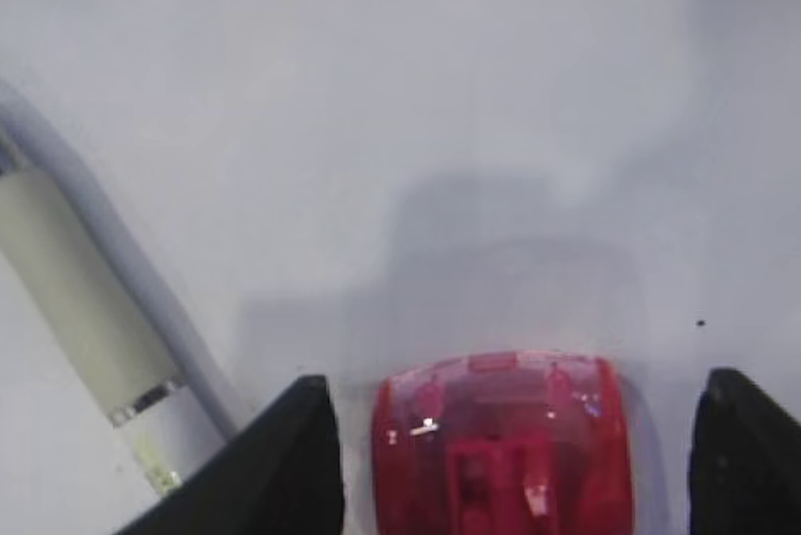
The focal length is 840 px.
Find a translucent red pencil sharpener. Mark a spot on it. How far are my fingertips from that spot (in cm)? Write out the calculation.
Where the fingertips would meet: pixel (510, 397), depth ≈ 12.1 cm
Translucent red pencil sharpener: pixel (499, 448), depth ≈ 12.2 cm
Ahead = object depth - fingertip depth = 12.2 - 12.1 = 0.1 cm
Right of the fingertips ≈ -0.2 cm
Down from the fingertips ≈ 0.7 cm
Straight-line distance = √(ahead² + right² + down²) = √(0.1² + (-0.2)² + 0.7²) = 0.7 cm
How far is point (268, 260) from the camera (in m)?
0.134
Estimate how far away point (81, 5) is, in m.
0.133
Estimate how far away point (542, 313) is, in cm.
13.5
